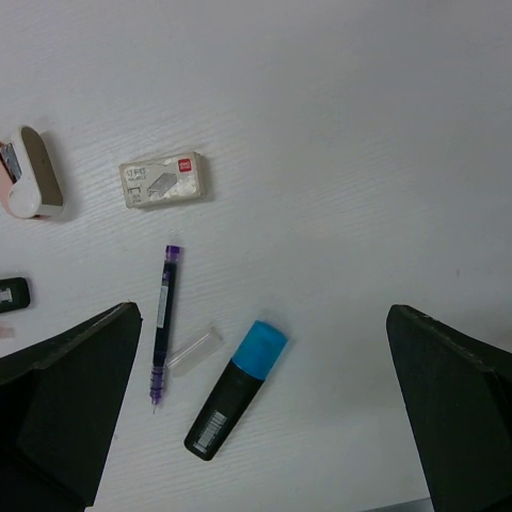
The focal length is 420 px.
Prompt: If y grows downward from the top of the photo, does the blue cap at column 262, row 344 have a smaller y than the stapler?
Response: No.

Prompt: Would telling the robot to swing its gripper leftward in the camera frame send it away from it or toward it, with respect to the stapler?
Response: Toward it.

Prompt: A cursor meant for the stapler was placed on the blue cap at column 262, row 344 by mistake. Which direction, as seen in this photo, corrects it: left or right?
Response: Left.

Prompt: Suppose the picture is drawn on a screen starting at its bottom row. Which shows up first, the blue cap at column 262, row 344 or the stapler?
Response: The blue cap.

